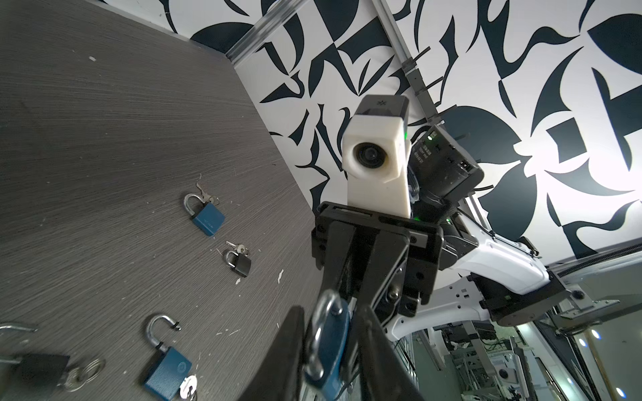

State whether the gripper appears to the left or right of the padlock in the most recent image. Right.
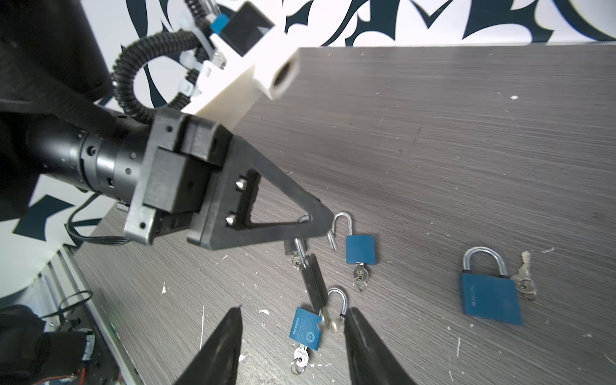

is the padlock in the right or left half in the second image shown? Right.
